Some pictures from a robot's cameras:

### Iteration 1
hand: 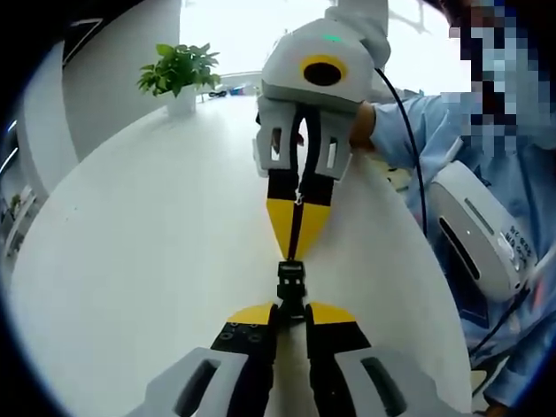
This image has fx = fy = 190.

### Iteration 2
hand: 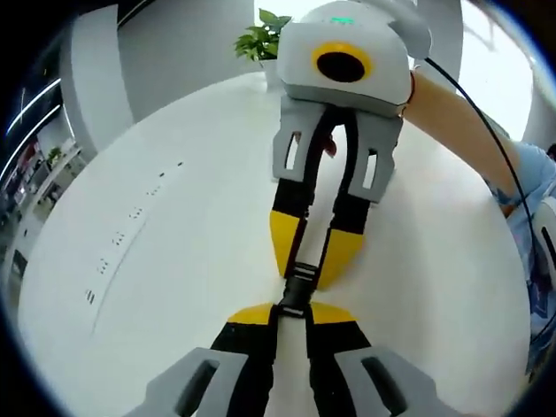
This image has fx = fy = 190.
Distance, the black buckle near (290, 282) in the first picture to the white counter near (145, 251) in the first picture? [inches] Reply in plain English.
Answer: Just about 6.4 inches.
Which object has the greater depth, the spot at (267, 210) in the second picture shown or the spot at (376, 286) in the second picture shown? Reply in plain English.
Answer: The spot at (267, 210) in the second picture shown is more distant.
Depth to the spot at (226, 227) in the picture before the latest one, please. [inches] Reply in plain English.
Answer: Depth: 7.7 inches.
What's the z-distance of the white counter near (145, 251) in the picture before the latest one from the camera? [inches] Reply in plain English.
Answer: 6.7 inches or so.
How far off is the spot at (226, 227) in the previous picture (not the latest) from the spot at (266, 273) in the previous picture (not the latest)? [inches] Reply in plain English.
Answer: I get 2.7 inches.
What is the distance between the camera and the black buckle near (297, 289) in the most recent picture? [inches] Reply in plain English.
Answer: Its depth is about 4.9 inches.
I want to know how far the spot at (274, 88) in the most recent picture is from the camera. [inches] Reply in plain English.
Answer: The spot at (274, 88) in the most recent picture sits about 25.1 inches away.
